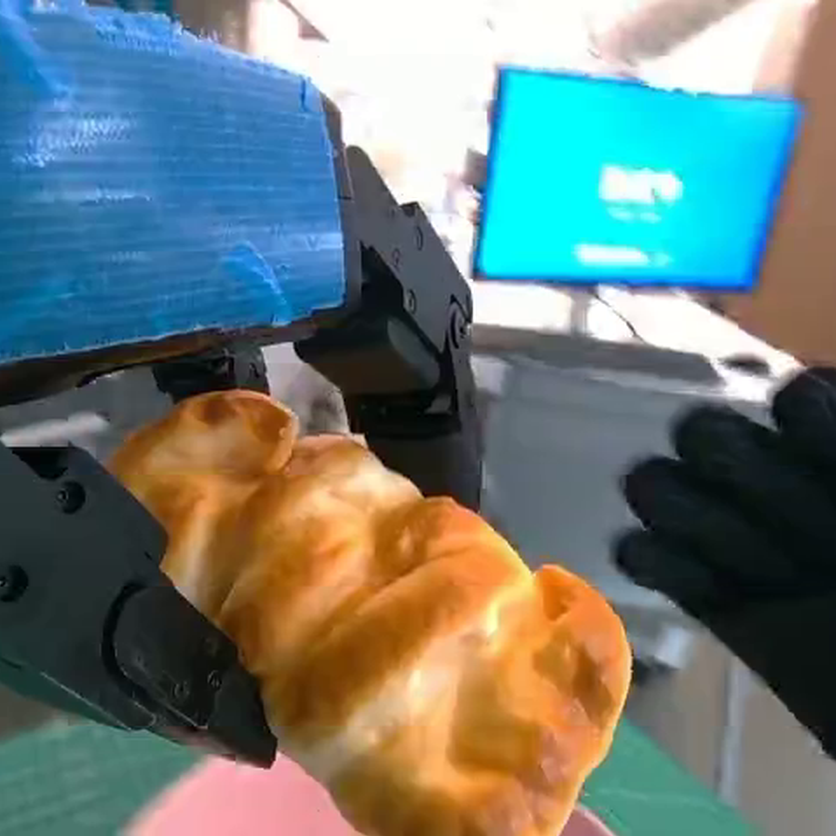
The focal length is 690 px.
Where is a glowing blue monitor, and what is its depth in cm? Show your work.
Location: (623, 182)
Endpoints: (490, 172), (776, 204)
Apparent span = √((776 − 490)² + (204 − 172)²) = 288 px
Real span ≈ 49.7 cm
Distance from the camera = focal length × real span ÷ apparent span = 690 × 49.7 ÷ 288 = 119.1 cm
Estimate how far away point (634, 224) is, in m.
1.168
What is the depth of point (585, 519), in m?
1.036
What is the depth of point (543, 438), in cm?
100.3
